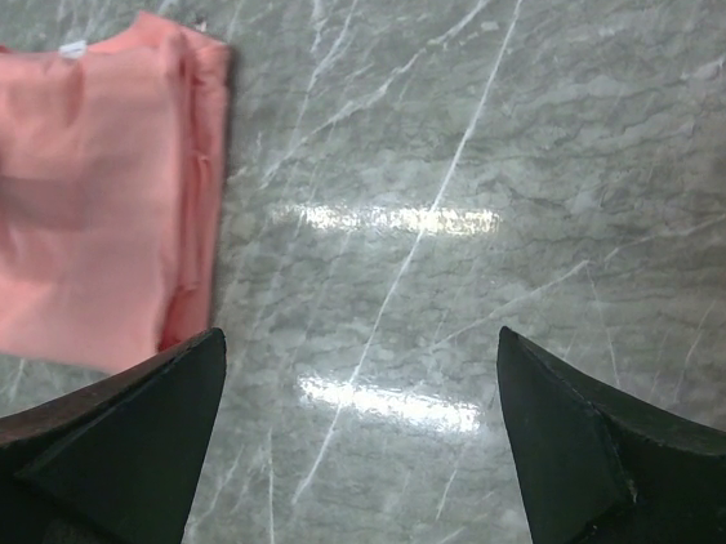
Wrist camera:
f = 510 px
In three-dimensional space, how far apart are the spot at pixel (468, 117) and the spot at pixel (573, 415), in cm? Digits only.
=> 21.3
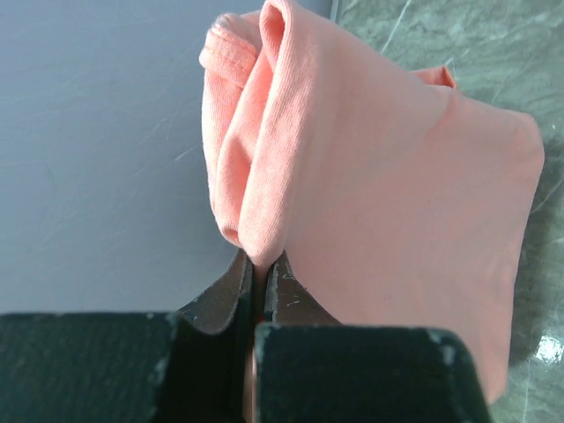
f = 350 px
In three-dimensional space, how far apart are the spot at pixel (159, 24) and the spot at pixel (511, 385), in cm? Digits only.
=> 47.8
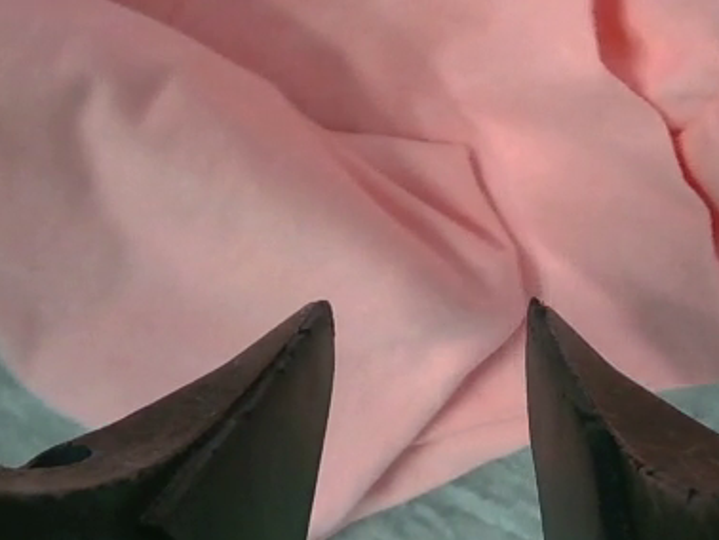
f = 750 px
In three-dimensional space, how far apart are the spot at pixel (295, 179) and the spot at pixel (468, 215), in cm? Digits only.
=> 4.2
